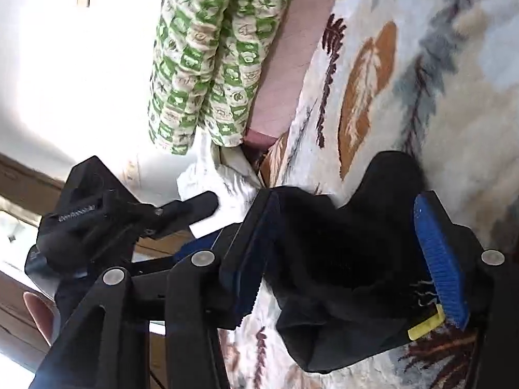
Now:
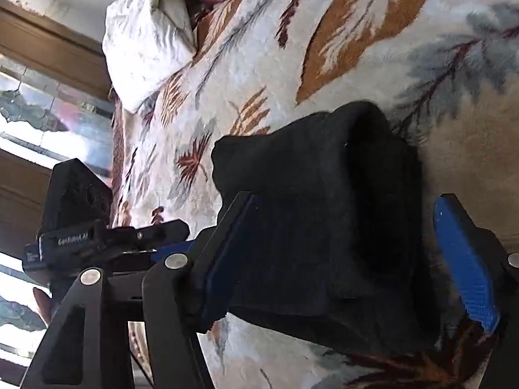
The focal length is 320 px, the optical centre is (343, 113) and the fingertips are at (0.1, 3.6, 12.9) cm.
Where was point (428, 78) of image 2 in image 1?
[413, 100]
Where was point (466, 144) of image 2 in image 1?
[448, 122]
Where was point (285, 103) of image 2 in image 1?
[334, 185]
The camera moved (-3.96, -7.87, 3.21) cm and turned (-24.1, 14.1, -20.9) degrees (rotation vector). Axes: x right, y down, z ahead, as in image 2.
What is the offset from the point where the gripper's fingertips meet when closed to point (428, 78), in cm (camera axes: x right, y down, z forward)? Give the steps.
Match in image 1: (413, 100)
Lens distortion: small
Without the rotation = (413, 100) rotated by (24.1, -14.1, 20.9) degrees = (363, -27)
Disparity in y = -27 - 78 = -105 px
Pixels from centre = -27 - 113 = -140 px
Depth = (focal length * move down - pixels from centre * move ahead) / disparity = (320 * (-7.87) - (-140) * 3.21) / (-105) = (-2518.4 - (-449.4)) / (-105) = -2069 / (-105) = 19.7 cm
Right of the camera ≈ 5.4 cm
Down from the camera ≈ -2.2 cm
Offset = (right, down, depth) - fingertips = (5.4, -2.2, 19.7) - (0.1, 3.6, 12.9) = (5.3, -5.8, 6.8) cm
Between the fingers? no
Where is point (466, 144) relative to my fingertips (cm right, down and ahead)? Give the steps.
Match in image 1: (448, 122)
Lens distortion: small
Without the rotation = (448, 122) rotated by (24.1, -14.1, 20.9) degrees = (385, 10)
Disparity in y = 10 - 144 = -134 px
Pixels from centre = 10 - 113 = -103 px
Depth = (focal length * move down - pixels from centre * move ahead) / disparity = (320 * (-7.87) - (-103) * 3.21) / (-134) = (-2518.4 - (-330.63)) / (-134) = -2187.77 / (-134) = 16.3 cm
Right of the camera ≈ 6.7 cm
Down from the camera ≈ 1.7 cm
Offset = (right, down, depth) - fingertips = (6.7, 1.7, 16.3) - (0.1, 3.6, 12.9) = (6.6, -1.9, 3.4) cm
Between the fingers? no
